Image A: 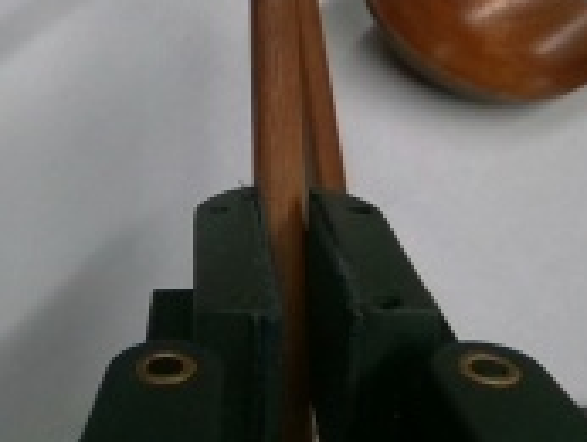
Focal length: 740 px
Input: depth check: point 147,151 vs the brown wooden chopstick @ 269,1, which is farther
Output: Point 147,151.
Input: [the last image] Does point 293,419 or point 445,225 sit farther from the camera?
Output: Point 445,225.
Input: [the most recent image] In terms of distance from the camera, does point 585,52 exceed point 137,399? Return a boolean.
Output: True
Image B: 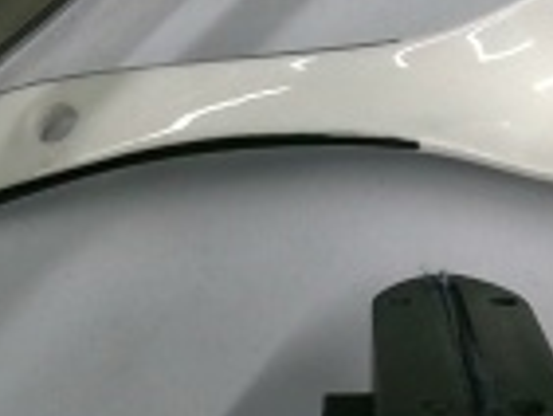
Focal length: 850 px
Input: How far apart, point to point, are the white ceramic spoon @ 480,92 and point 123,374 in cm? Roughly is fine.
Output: 6 centimetres.
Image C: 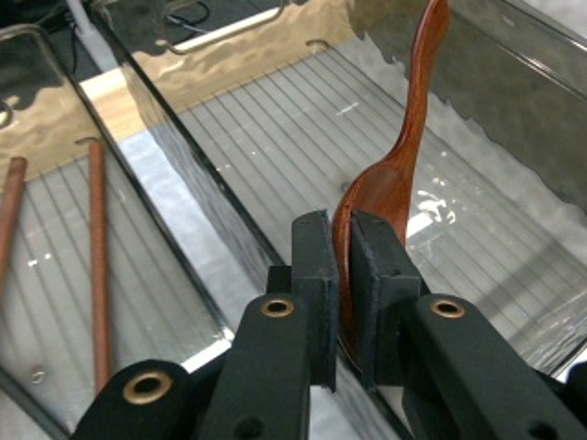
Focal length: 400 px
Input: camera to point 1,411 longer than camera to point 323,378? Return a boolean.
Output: True
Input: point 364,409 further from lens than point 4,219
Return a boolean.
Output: False
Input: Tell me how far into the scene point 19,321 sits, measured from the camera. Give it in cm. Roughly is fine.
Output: 19 centimetres.
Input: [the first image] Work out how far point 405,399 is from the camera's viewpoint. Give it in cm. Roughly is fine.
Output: 8 centimetres.
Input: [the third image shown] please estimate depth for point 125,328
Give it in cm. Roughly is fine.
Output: 19 centimetres.
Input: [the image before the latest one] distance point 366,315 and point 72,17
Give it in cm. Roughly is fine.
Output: 7 centimetres.
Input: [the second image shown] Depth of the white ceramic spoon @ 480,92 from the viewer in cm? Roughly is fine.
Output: 12 centimetres.
